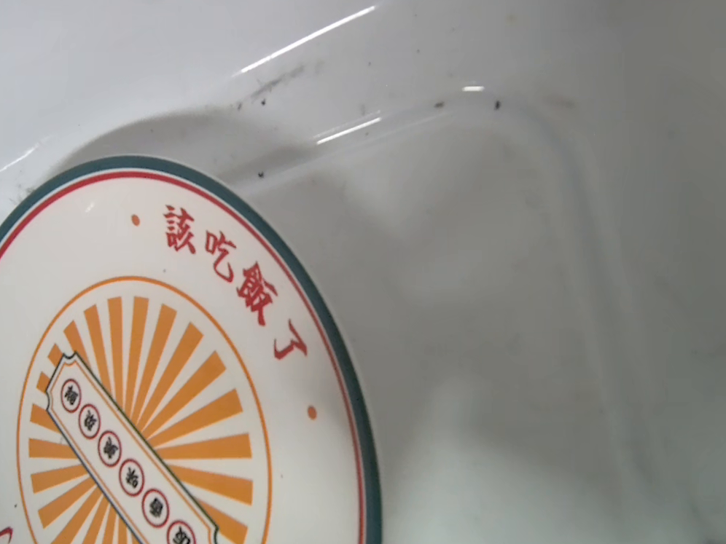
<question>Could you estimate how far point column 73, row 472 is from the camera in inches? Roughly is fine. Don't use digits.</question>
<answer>six inches</answer>
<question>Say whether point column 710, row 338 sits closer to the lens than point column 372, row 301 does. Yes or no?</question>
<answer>yes</answer>
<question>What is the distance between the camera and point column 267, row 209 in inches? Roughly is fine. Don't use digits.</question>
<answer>six inches</answer>
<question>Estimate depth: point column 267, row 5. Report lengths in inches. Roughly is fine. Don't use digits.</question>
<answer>five inches</answer>
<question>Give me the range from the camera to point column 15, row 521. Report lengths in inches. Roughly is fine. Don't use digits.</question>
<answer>six inches</answer>
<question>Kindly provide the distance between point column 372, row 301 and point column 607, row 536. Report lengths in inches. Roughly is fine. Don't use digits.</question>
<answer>three inches</answer>
